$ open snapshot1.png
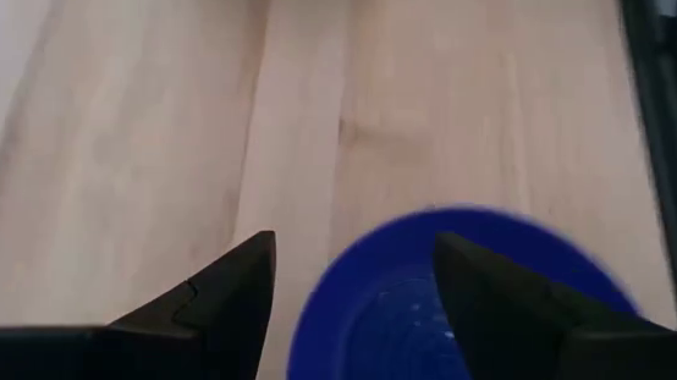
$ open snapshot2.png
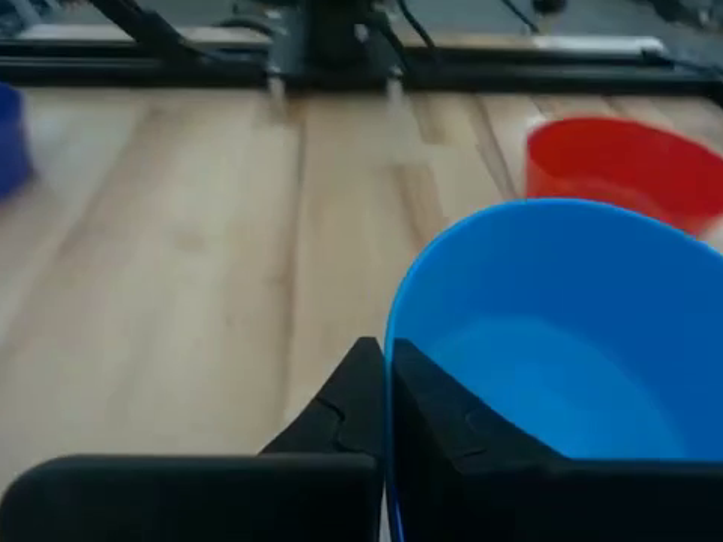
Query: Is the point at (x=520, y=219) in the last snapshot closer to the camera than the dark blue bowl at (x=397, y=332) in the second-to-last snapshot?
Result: Yes.
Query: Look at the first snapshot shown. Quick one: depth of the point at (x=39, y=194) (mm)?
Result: 195 millimeters.
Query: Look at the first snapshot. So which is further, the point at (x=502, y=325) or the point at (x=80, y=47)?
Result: The point at (x=80, y=47).
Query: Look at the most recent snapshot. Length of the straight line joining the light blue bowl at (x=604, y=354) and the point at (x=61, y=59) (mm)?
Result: 515 millimeters.
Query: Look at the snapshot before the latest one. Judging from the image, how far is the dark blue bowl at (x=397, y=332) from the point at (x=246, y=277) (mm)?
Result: 113 millimeters.
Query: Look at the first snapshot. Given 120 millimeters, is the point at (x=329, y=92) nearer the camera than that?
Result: No.
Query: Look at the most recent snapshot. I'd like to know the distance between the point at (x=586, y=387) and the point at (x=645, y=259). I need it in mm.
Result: 39 millimeters.
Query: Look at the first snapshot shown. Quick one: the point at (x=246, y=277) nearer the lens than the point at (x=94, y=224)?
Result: Yes.
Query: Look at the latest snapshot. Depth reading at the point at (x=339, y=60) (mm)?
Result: 442 millimeters.
